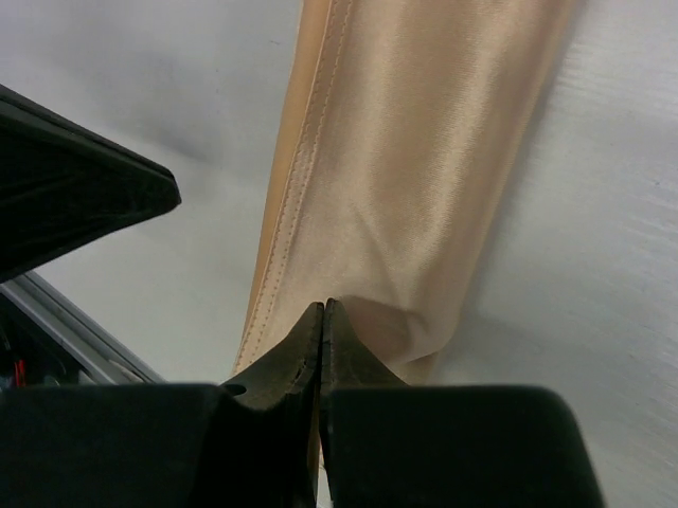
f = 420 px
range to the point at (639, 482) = 5.4 in.
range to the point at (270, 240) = 6.8 in.
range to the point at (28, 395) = 1.3 in.
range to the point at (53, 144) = 5.2 in.
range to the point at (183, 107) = 8.1 in.
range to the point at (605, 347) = 5.2 in.
